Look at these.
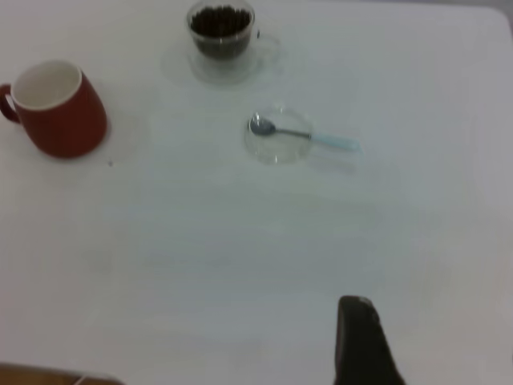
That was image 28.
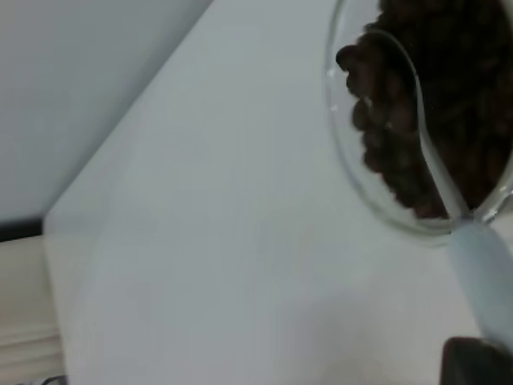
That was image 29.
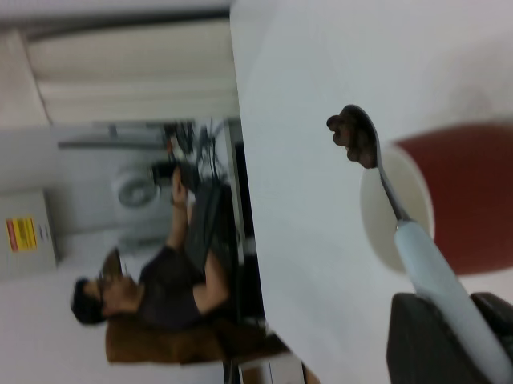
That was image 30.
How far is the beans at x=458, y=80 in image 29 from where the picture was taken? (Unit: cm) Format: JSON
{"value_cm": 23.4}
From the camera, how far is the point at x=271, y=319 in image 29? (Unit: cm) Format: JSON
{"value_cm": 48.6}
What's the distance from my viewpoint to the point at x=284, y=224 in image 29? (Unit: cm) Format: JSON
{"value_cm": 45.9}
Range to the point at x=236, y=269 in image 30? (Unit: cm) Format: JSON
{"value_cm": 144.3}
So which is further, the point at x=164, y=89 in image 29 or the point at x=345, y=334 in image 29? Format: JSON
{"value": "point at x=164, y=89 in image 29"}
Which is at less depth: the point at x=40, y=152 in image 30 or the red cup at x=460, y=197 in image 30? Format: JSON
{"value": "red cup at x=460, y=197 in image 30"}
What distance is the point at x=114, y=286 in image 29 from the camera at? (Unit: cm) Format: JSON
{"value_cm": 75.2}
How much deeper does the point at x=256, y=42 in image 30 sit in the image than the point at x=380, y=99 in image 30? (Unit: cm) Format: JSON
{"value_cm": 31.0}
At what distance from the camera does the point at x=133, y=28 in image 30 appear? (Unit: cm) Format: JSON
{"value_cm": 83.8}
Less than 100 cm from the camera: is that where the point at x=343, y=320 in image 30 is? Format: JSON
{"value": true}
